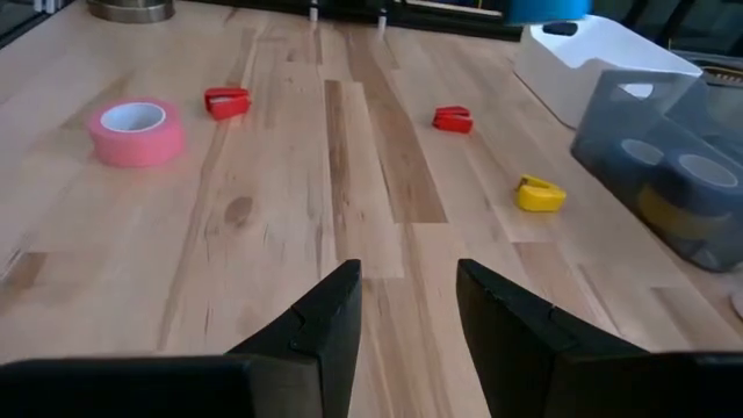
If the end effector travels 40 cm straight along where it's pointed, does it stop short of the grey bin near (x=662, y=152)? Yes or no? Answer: no
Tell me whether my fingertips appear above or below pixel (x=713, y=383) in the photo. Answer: above
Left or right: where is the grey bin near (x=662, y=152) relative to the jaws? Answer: right
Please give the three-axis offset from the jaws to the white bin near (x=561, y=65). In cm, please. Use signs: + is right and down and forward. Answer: 20, -6, 38
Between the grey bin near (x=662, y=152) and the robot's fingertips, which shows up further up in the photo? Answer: the grey bin near (x=662, y=152)
